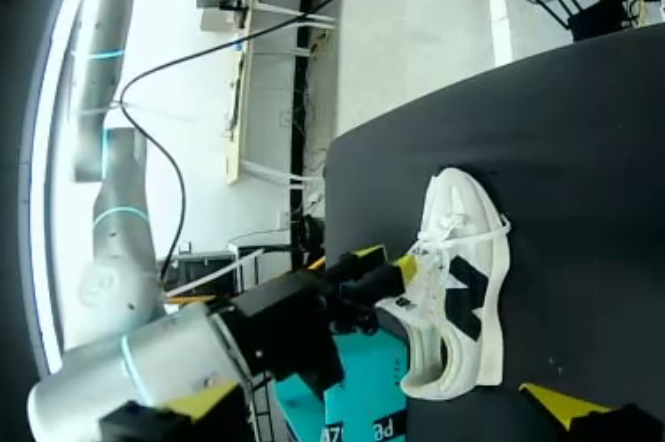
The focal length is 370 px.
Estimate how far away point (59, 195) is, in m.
2.302
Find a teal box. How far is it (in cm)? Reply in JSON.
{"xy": [351, 432], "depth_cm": 59.6}
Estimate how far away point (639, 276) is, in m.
0.280
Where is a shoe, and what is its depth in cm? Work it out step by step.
Position in the image: (457, 264)
Endpoints: (437, 397), (450, 168)
Size in the image = √((450 − 437)² + (397 − 168)²) = 229 px
Physical size ≈ 27.8 cm
Depth = focal length × physical size ÷ size in the image = 370 × 27.8 ÷ 229 = 44.9 cm
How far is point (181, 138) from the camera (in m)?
2.796
